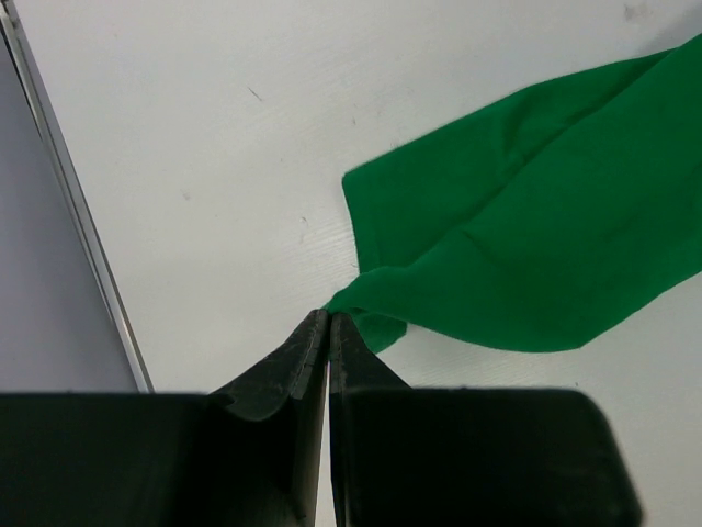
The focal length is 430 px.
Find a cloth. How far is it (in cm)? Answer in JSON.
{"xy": [534, 220], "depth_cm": 29.6}
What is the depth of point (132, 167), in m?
0.391
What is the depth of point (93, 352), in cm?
42.5
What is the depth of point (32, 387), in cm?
36.4
